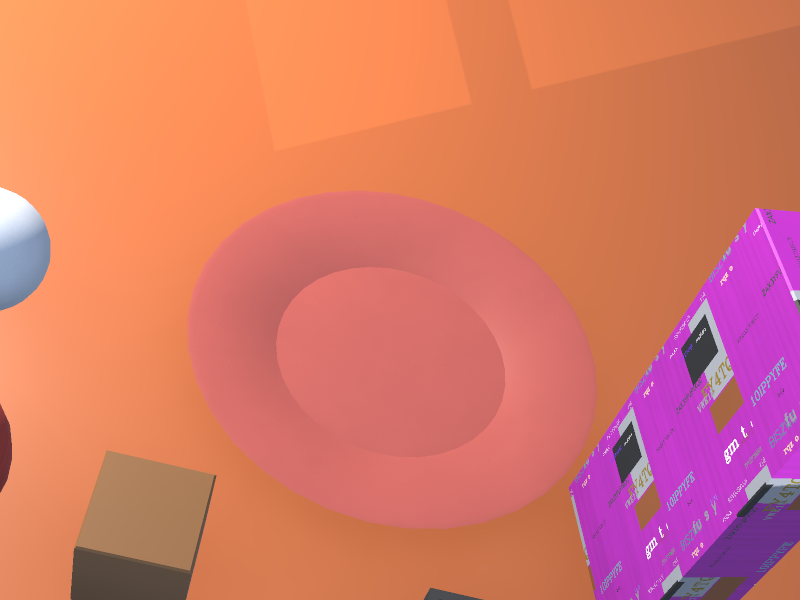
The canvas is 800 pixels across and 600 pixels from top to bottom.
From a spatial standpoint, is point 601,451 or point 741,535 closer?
point 741,535

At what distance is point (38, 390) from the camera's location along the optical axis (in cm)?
52.9

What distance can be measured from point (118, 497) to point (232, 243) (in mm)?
171

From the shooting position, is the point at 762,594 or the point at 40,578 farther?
the point at 762,594

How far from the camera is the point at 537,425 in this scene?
569 millimetres

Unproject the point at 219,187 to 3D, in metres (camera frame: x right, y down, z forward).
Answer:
(-0.096, -0.060, 0.634)

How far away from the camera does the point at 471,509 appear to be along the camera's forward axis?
0.526 meters

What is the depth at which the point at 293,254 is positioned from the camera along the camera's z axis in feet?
1.977

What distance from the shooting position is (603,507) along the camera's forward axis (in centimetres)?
52.6

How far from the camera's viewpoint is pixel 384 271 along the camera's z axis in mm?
619

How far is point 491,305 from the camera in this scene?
2.025 feet

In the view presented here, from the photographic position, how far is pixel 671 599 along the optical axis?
470 mm

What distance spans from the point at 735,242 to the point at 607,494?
0.468ft

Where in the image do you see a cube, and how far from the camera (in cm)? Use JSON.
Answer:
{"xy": [140, 531], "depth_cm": 44.9}

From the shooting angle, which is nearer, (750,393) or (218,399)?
(750,393)

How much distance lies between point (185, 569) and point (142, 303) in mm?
168

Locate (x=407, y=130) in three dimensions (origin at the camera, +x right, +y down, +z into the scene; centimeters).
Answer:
(0.4, -9.9, 70.0)
